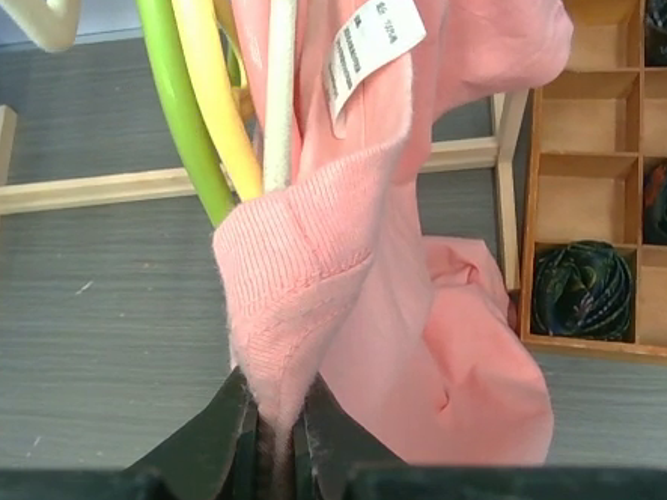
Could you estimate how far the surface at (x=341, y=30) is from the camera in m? 0.153 m
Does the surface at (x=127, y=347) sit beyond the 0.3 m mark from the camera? yes
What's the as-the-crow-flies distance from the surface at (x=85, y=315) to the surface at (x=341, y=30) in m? 0.574 m
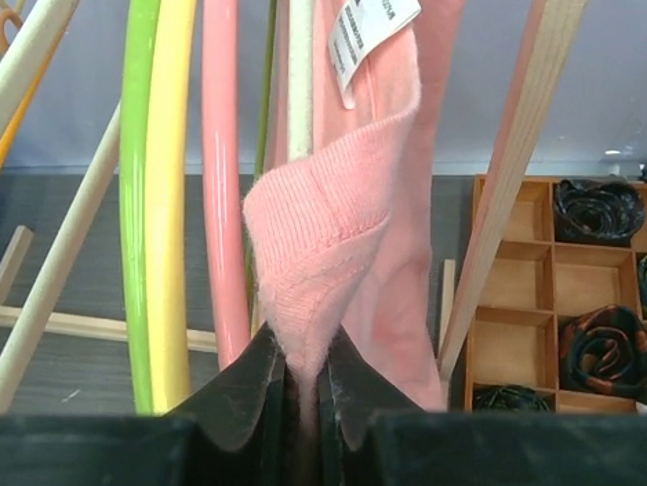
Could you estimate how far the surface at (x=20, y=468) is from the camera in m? 0.031 m
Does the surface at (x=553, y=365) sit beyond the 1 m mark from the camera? no
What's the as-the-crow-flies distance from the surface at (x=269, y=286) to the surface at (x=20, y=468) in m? 0.076 m
